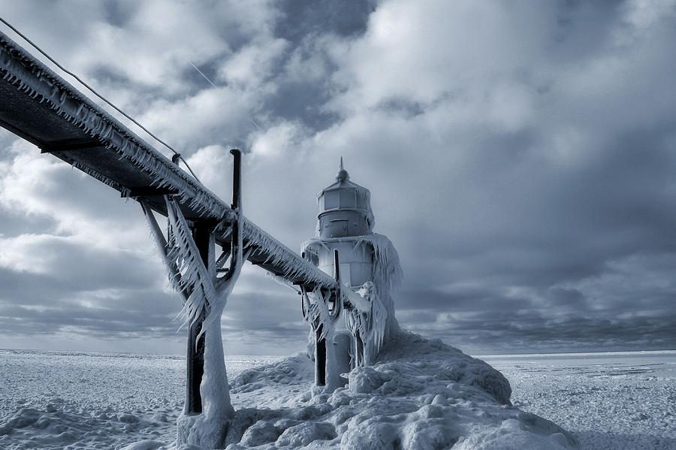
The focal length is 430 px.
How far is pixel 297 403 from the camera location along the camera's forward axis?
9516mm

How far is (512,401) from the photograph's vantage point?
1645 cm

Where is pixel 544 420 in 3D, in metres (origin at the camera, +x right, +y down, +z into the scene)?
(3.16, 2.98, 6.52)

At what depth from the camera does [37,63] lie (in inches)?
177

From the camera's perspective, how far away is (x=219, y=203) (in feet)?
25.0

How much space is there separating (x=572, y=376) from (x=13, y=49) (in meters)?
35.8

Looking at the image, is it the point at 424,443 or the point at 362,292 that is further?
the point at 362,292

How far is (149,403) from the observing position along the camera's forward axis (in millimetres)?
15570

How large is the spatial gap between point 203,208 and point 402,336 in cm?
1336

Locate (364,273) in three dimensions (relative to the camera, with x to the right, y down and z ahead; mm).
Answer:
(1202, 2167, 19266)

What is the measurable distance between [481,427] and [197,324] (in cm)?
464

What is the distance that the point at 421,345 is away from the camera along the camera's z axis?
17.4m

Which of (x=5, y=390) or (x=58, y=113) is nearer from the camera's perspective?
(x=58, y=113)

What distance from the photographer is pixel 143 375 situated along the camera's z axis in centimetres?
3147

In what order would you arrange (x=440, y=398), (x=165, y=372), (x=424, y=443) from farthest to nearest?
(x=165, y=372) → (x=440, y=398) → (x=424, y=443)

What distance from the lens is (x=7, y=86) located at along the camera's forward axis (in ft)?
14.3

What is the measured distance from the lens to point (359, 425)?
5309mm

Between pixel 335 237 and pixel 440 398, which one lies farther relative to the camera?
pixel 335 237

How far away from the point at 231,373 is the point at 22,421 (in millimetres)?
29236

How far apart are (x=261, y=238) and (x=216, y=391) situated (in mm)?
3299

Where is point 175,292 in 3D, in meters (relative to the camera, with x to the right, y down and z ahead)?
(-2.70, 1.12, 7.10)

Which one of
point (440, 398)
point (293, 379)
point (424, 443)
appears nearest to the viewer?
point (424, 443)

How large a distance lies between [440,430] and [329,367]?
799 cm
